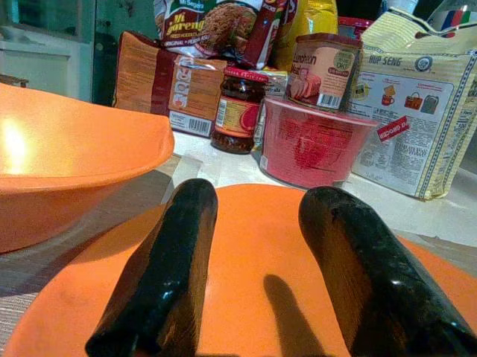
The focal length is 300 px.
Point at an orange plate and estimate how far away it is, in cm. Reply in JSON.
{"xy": [267, 308], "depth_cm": 13.3}
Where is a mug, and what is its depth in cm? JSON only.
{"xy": [388, 100], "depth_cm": 37.5}
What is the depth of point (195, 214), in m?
0.076
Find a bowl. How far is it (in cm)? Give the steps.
Pixel: (311, 145)
Opposite edges: (264, 136), (355, 158)
Size in the image = √((355 − 264)² + (158 − 136)²) = 94 px
True size ≈ 10.1 cm
Distance from the camera = focal length × true size ÷ size in the image = 300 × 10.1 ÷ 94 = 32.2 cm
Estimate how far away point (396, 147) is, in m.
0.376
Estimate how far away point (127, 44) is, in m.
0.424
